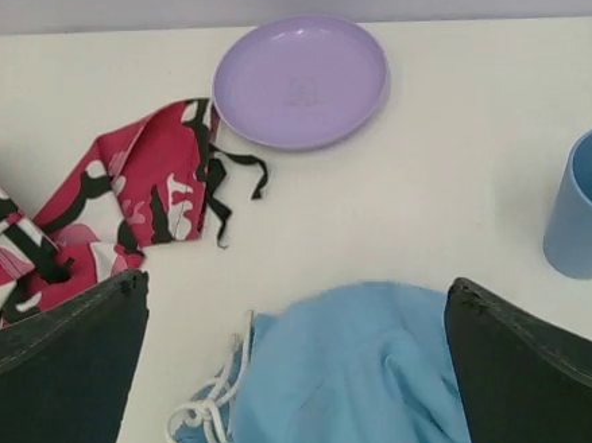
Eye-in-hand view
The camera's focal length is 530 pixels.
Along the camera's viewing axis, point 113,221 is 545 mm out.
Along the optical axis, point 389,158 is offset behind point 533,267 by 78 mm.
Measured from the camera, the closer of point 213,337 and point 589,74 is point 213,337.
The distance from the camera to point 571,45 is 589 mm.
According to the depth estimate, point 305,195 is 543 mm from the camera.
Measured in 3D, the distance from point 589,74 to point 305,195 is 337 mm.
